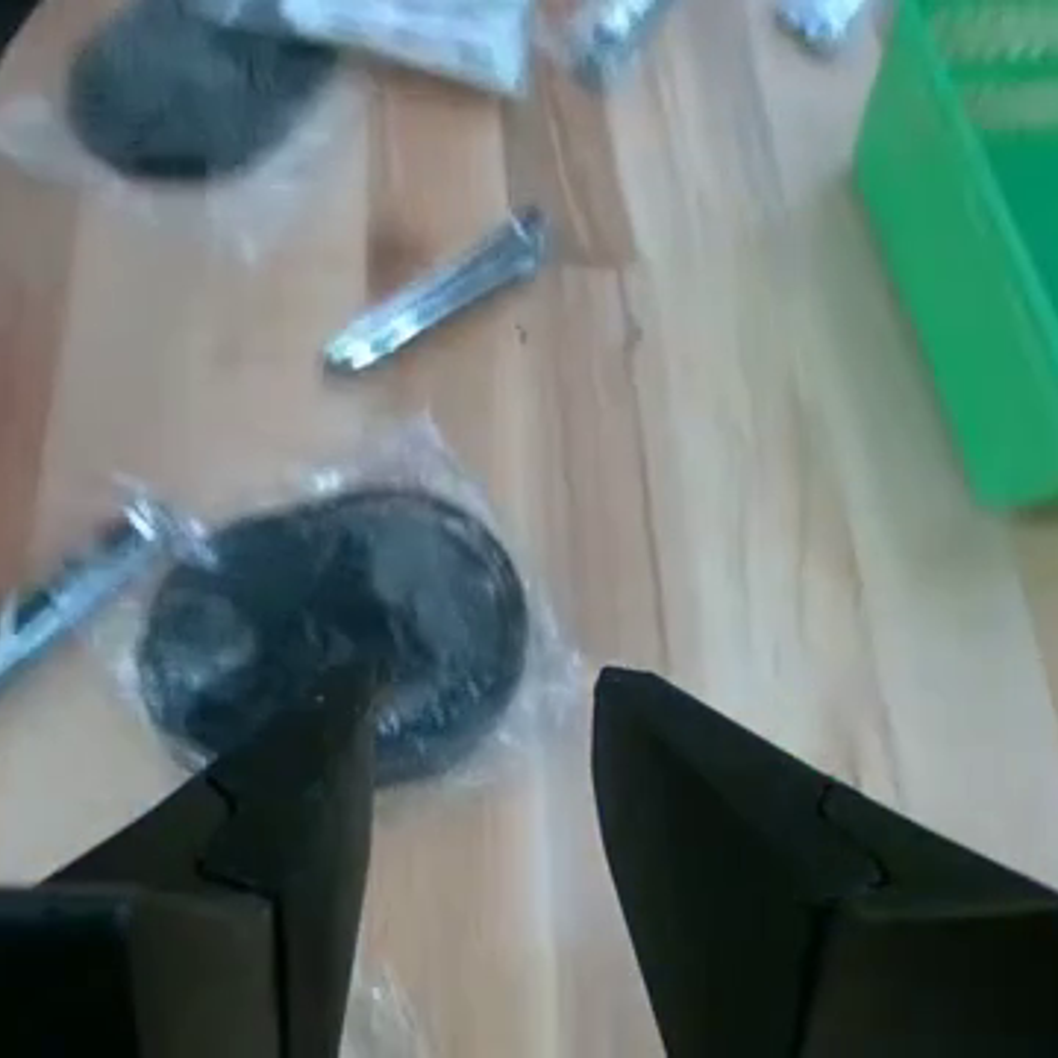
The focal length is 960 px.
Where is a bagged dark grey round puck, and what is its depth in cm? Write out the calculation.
Location: (365, 577)
Opposite edges: (157, 596), (525, 658)
Size in pixels = √((525 − 157)² + (658 − 596)²) = 373 px
Actual size ≈ 9.3 cm
Depth = focal length × actual size / size in pixels = 960 × 9.3 / 373 = 23.9 cm
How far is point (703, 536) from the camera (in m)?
0.255
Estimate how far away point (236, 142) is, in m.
0.296
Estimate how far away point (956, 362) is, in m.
0.259
